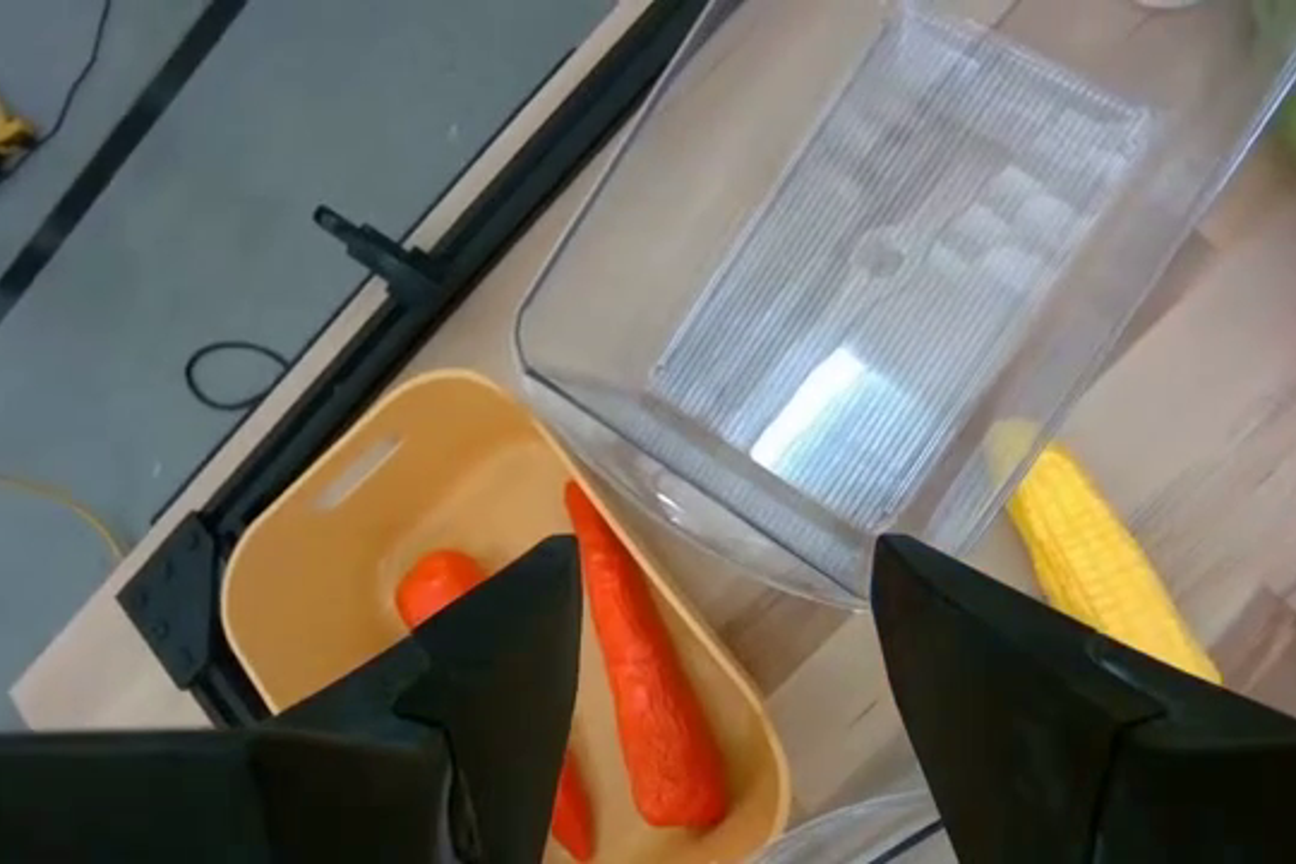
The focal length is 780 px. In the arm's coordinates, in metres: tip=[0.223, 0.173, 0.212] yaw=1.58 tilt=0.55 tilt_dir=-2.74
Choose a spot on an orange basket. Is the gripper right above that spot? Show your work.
Orange basket: pixel (337, 519)
Spot straight below the gripper: (791, 569)
Offset right in the picture ~ -0.190 m
Offset up in the picture ~ 0.021 m
Picture right, in the arm's axes = (cos(yaw), sin(yaw)) = (cos(1.58), sin(1.58)) = (-0.009, 1.000)
Picture up, in the arm's axes = (-sin(yaw), cos(yaw)) = (-1.000, -0.009)
Move = offset right * picture right + offset up * picture up = -0.190 * (-0.009, 1.000) + 0.021 * (-1.000, -0.009) = (-0.019, -0.190) m
Goal = tip + move = (0.223, 0.173) + (-0.019, -0.190) = (0.204, -0.017) m
Length of the move = sqrt((-0.019)**2 + (-0.190)**2) = 0.191 m
Lined up (within 0.02 m)? 0.191 >= 0.02, so no
